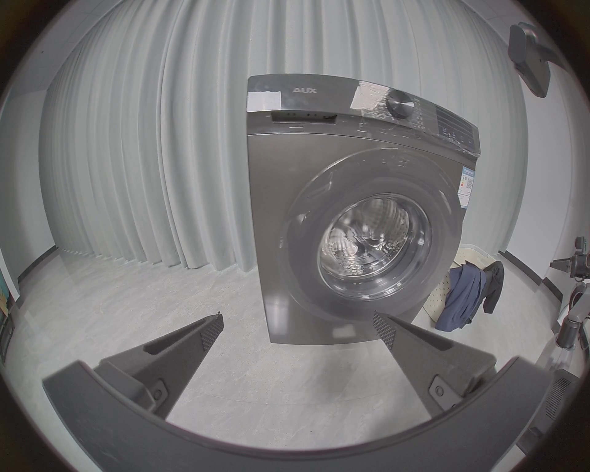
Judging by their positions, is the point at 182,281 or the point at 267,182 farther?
the point at 182,281

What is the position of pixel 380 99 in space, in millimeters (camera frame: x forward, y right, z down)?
(222, 164, -261)

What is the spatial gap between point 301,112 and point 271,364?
2.511 feet

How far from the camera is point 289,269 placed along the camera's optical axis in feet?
1.190

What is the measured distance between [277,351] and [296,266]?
17.62 inches

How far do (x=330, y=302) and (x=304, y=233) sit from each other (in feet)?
0.718

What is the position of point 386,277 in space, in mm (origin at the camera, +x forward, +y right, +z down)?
(438, 278, 128)

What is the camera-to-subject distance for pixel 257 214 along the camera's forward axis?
34.0 centimetres

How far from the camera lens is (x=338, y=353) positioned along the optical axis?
1.786 ft

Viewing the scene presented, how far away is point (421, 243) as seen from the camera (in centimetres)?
35.3

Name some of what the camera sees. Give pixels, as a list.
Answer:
- washing machine (362, 209)

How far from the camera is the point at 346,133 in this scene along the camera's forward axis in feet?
0.845

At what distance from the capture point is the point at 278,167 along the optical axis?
0.294 m

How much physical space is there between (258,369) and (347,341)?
1.202 feet

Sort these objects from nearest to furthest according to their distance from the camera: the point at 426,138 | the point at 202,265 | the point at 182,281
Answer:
the point at 426,138
the point at 182,281
the point at 202,265

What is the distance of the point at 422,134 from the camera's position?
0.791 feet

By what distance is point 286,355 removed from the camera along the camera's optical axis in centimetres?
54.2

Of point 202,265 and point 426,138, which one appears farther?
point 202,265
